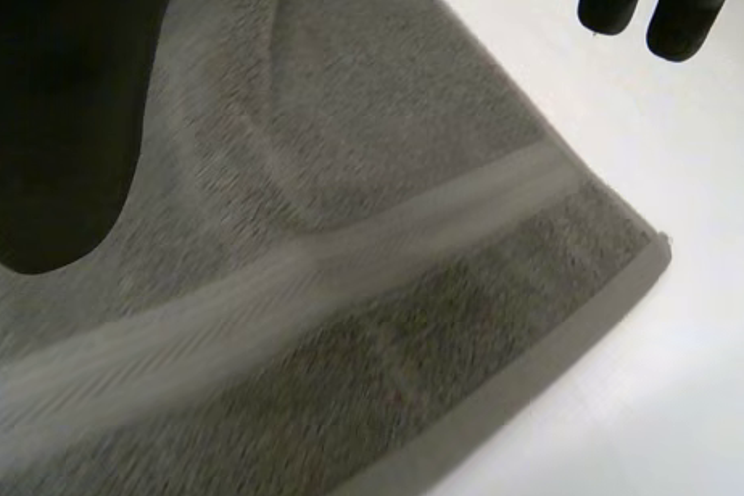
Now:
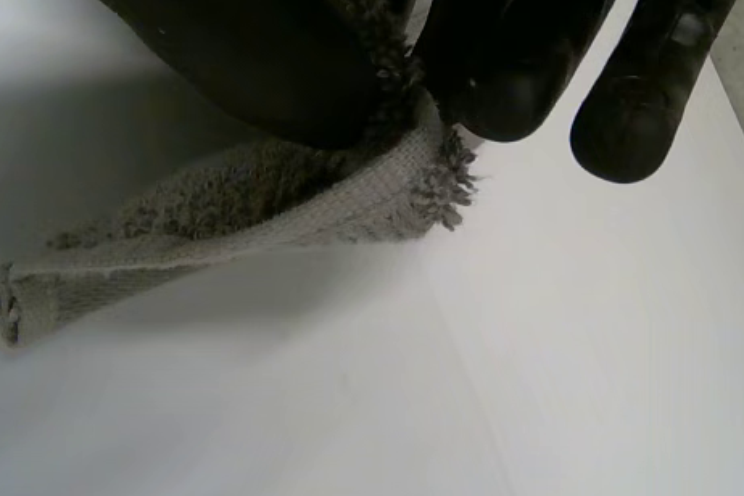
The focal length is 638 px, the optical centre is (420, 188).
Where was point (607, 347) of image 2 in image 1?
out of view
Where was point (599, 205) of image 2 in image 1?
out of view
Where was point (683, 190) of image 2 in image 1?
out of view
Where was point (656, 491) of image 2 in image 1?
out of view
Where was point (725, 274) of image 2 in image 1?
out of view
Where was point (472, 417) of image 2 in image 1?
out of view
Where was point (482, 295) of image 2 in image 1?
out of view
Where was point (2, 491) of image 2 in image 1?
out of view
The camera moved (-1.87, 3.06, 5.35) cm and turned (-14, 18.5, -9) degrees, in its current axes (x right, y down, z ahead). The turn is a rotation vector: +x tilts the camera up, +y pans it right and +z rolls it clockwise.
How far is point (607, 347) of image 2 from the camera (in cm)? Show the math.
Match in image 1: out of view, so can't triangulate
Depth by eye ~ 31.5 cm
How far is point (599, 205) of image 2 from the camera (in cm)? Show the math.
Match in image 1: out of view, so can't triangulate
Depth by eye ~ 36.2 cm
